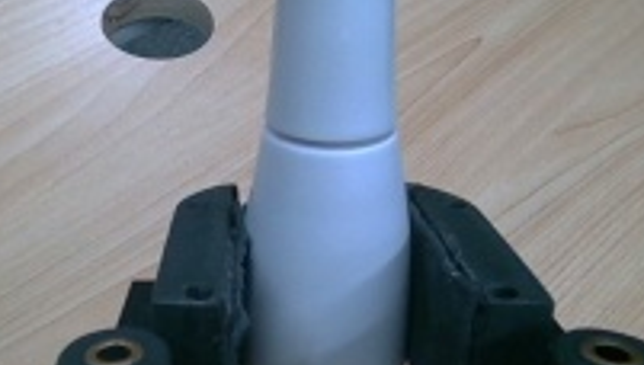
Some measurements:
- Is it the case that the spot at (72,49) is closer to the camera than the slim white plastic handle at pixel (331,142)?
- no
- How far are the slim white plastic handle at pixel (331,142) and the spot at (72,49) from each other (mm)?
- 230 millimetres
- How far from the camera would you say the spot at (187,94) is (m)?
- 0.280 metres
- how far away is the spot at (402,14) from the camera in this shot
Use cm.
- 33.8 centimetres
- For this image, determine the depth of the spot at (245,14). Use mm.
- 318 millimetres
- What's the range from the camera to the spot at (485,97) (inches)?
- 12.2 inches
